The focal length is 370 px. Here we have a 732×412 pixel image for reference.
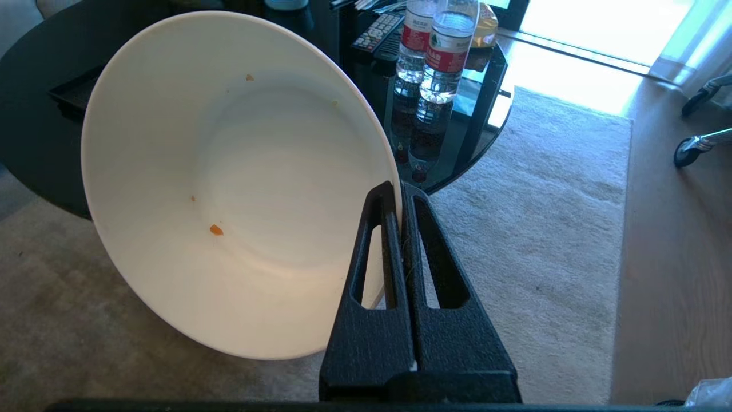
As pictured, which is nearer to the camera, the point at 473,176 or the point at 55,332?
the point at 55,332

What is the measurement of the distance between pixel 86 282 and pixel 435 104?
0.876 metres

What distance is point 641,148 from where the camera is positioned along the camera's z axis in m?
1.287

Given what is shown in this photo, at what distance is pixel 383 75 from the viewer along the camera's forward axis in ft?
2.287

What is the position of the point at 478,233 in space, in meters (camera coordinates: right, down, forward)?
(0.311, 0.066, 1.014)

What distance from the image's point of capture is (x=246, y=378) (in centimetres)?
73.9

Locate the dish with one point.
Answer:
(239,182)

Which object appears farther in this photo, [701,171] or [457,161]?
[701,171]

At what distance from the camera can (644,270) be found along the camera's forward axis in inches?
38.16

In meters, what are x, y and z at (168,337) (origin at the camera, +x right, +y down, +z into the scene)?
(-0.419, 0.273, 0.781)

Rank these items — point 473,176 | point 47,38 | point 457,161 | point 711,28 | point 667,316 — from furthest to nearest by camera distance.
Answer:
point 711,28, point 473,176, point 667,316, point 47,38, point 457,161

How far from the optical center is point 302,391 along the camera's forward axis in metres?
0.729

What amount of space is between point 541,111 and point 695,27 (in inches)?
30.20

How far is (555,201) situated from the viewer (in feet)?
3.629

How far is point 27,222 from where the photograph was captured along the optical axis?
0.952 metres

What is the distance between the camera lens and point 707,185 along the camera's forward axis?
118.8cm

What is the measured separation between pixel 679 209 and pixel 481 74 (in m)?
0.882

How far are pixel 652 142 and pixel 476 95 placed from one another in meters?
1.054
